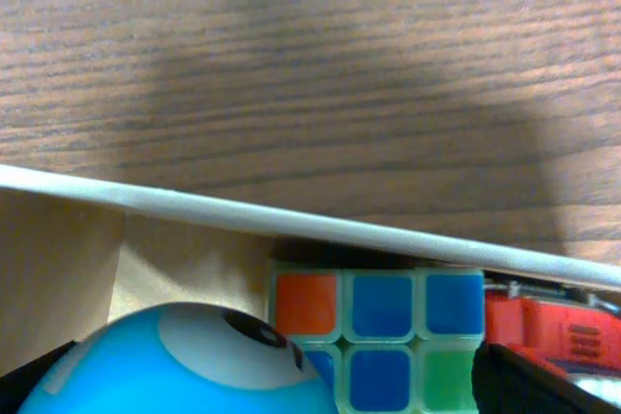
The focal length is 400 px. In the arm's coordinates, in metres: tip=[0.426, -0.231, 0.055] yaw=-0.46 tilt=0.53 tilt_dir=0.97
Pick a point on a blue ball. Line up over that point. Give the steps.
Blue ball: at (186, 376)
Where the gripper would land: (275, 366)
Gap right in the image ≈ -0.017 m
Gap up in the image ≈ 0.007 m (measured in the arm's xy plane; from this camera angle, the point appears below the landing spot)
Image right, in the arm's axes = (cos(yaw), sin(yaw)) = (cos(-0.46), sin(-0.46)) = (0.896, -0.444)
Image up, in the arm's axes = (-sin(yaw), cos(yaw)) = (0.444, 0.896)
Move = gap right × image right + gap up × image up = -0.017 × (0.896, -0.444) + 0.007 × (0.444, 0.896) = (-0.012, 0.014) m
New position = tip + move = (0.426, -0.231) + (-0.012, 0.014) = (0.414, -0.217) m
Distance to move = √((-0.012)² + 0.014²) = 0.018 m
Lined up before the move (within 0.02 m)? 0.018 < 0.02, so yes
